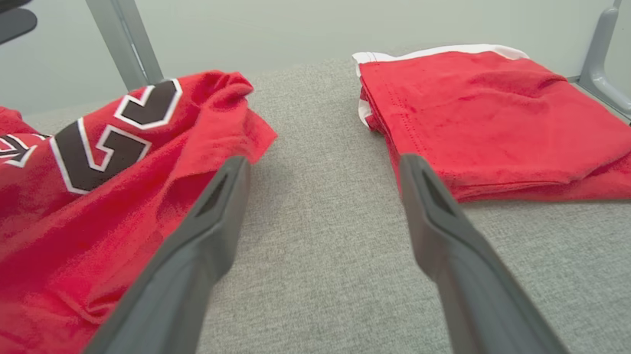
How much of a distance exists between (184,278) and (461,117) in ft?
0.76

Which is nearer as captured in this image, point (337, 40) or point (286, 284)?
point (286, 284)

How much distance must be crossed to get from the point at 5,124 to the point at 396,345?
0.29m

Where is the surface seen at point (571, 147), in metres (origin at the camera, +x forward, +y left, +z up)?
(0.246, -0.167, 0.019)

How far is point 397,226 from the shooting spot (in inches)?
9.34

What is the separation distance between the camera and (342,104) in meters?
0.34

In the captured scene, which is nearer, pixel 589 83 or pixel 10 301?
pixel 10 301

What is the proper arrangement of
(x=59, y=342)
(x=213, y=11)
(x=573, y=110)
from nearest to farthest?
(x=59, y=342), (x=573, y=110), (x=213, y=11)

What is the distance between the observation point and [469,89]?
26.8 centimetres

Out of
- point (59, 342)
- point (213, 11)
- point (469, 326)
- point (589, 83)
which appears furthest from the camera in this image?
point (589, 83)

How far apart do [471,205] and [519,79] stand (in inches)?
4.53

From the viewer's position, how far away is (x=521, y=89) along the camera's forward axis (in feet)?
0.93

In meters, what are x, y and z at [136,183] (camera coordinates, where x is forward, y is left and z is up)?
(0.217, 0.104, -0.004)

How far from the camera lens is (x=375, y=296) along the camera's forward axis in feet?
0.68

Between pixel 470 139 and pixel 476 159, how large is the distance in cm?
1.7

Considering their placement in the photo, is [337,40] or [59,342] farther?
[337,40]

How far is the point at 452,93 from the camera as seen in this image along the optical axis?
266 mm

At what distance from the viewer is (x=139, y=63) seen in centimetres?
64.5

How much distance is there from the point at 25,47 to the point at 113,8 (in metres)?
0.16

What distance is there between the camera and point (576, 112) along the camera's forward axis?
0.888 feet

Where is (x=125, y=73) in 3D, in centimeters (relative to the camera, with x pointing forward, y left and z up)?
(64.9, 34.1, 18.4)

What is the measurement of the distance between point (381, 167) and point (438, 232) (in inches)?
7.57

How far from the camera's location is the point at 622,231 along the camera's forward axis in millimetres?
228
